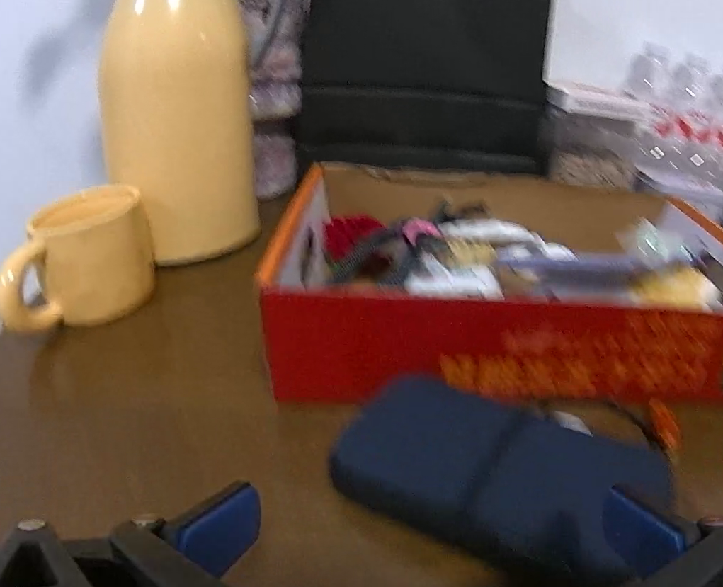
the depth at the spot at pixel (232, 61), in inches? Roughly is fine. Roughly 16 in from the viewpoint.
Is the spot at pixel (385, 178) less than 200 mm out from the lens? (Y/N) N
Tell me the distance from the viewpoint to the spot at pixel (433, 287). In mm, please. Around 307 mm.
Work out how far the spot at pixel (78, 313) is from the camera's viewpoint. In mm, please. 358 mm from the camera.
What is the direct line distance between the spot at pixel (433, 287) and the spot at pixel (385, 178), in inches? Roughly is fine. 7 in or so.
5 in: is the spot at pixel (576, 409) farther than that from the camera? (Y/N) Y
